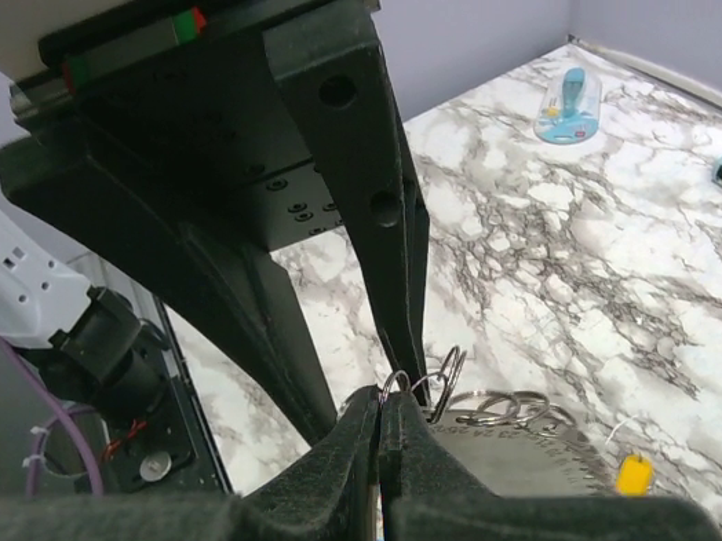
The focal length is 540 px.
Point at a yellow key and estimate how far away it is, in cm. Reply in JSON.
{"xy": [634, 475], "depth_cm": 41.8}
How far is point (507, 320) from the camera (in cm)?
53.7
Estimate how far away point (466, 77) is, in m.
0.835
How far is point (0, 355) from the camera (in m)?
0.631
